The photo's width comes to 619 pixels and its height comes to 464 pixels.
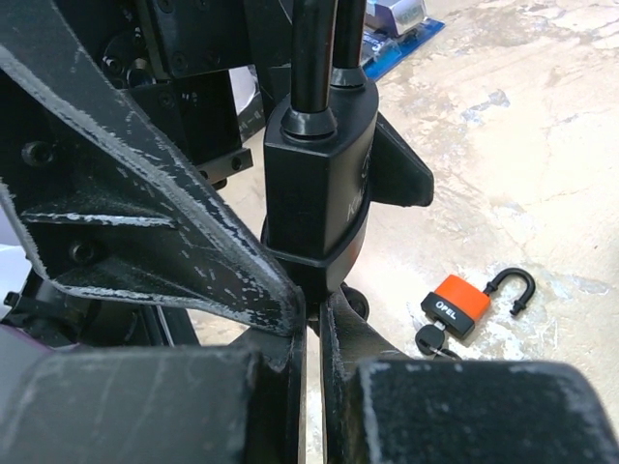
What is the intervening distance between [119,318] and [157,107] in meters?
0.403

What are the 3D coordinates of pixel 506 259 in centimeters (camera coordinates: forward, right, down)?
(34.7, 17.3, 2.0)

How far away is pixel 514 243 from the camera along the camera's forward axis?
0.352m

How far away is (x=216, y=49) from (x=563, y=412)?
152mm

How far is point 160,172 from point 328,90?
4.0 centimetres

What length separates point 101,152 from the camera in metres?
0.089

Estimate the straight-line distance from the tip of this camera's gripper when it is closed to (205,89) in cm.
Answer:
8.8

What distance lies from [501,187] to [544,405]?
0.399 metres

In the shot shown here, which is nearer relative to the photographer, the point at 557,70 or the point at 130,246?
the point at 130,246

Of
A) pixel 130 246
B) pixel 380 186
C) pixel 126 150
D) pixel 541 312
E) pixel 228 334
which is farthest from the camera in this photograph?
pixel 228 334

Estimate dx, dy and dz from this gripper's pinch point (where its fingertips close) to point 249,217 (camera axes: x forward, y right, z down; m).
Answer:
(0.364, -0.090, -0.046)

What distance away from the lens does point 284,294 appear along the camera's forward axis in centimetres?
8.4

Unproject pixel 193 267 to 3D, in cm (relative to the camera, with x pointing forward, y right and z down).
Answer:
(9.0, -2.9, 0.7)

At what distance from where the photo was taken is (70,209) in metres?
0.098

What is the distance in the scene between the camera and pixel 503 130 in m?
0.420

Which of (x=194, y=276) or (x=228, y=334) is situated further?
(x=228, y=334)

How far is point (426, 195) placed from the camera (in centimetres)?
13.4

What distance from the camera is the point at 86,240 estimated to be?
110 millimetres

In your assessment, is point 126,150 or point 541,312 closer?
point 126,150

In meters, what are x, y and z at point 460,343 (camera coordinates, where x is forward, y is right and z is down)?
(0.326, 0.124, 0.091)

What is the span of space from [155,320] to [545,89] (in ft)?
1.765

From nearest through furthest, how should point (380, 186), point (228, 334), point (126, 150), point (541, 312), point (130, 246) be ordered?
1. point (126, 150)
2. point (130, 246)
3. point (380, 186)
4. point (541, 312)
5. point (228, 334)

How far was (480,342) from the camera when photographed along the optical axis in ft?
1.048

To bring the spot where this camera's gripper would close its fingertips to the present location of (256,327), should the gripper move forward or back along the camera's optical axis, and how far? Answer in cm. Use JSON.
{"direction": "back", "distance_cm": 5.8}

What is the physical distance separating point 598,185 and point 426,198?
30.8 centimetres

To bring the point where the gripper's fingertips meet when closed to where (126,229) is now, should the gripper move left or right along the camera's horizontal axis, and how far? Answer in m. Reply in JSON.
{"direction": "left", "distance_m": 0.048}

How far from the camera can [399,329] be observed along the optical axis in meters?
0.354
